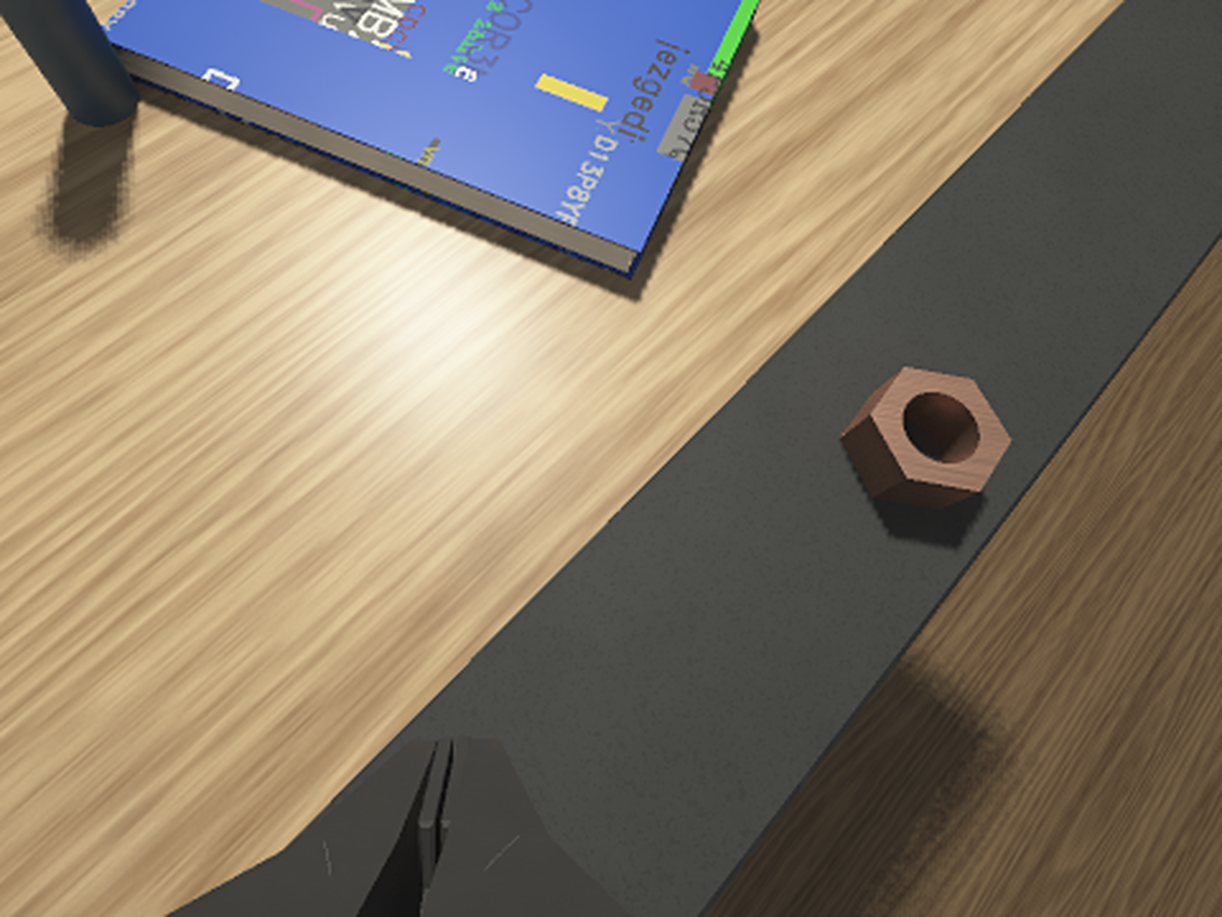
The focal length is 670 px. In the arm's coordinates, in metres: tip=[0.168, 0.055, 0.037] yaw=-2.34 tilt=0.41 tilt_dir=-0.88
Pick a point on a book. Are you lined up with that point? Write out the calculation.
Book: at (467, 98)
Going straight down, the gripper lands at: (470, 741)
Error right in the image ~ -0.001 m
Error up in the image ~ 0.185 m
Image right, in the arm's axes = (cos(yaw), sin(yaw)) = (cos(-2.34), sin(-2.34)) = (-0.696, -0.718)
Image up, in the arm's axes = (-sin(yaw), cos(yaw)) = (0.718, -0.696)
Move = error right * image right + error up * image up = -0.001 * (-0.696, -0.718) + 0.185 * (0.718, -0.696) = (0.134, -0.128) m
Target = tip + move = (0.168, 0.055) + (0.134, -0.128) = (0.302, -0.073) m
Distance to move = sqrt(0.134**2 + (-0.128)**2) = 0.185 m
Lined up (within 0.02 m)? 0.185 >= 0.02, so no
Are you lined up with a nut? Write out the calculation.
Nut: at (948, 429)
Going straight down, the gripper lands at: (470, 741)
Error right in the image ~ 0.131 m
Error up in the image ~ 0.075 m
Image right, in the arm's axes = (cos(yaw), sin(yaw)) = (cos(-2.34), sin(-2.34)) = (-0.696, -0.718)
Image up, in the arm's axes = (-sin(yaw), cos(yaw)) = (0.718, -0.696)
Move = error right * image right + error up * image up = 0.131 * (-0.696, -0.718) + 0.075 * (0.718, -0.696) = (-0.037, -0.146) m
Target = tip + move = (0.168, 0.055) + (-0.037, -0.146) = (0.131, -0.091) m
Distance to move = sqrt((-0.037)**2 + (-0.146)**2) = 0.151 m
Lined up (within 0.02 m)? 0.151 >= 0.02, so no
